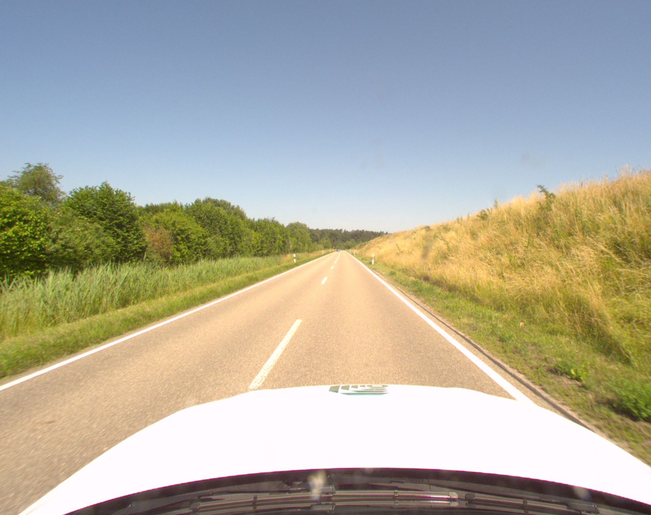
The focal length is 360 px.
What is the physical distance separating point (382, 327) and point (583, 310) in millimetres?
3688

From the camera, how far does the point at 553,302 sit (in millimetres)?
7206

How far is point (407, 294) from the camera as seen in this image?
39.1ft

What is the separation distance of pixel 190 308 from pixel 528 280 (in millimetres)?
9118

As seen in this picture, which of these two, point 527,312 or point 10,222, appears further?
point 10,222

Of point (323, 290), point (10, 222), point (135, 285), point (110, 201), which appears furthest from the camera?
point (110, 201)

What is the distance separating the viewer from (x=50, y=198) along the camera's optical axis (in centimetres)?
6471

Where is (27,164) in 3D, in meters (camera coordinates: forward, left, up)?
(66.64, 51.24, 15.91)

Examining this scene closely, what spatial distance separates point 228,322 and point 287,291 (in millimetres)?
5330

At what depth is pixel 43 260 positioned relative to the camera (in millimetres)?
15739

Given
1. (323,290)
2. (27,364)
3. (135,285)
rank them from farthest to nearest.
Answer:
(323,290), (135,285), (27,364)

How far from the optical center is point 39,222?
605 inches

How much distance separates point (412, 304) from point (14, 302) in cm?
939

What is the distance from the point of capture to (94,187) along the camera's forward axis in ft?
67.5

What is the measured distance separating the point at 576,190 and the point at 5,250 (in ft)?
74.7

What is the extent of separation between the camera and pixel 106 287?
1084 cm

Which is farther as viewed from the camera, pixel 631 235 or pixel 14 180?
pixel 14 180

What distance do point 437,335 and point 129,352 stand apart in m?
4.96

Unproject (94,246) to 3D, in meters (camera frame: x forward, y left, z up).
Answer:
(18.23, 10.93, 0.53)

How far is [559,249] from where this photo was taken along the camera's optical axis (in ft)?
38.0

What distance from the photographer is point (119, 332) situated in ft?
23.2

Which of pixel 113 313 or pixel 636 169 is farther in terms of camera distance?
pixel 636 169

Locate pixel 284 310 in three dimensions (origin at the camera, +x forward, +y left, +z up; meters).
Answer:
(9.25, 0.97, -1.31)
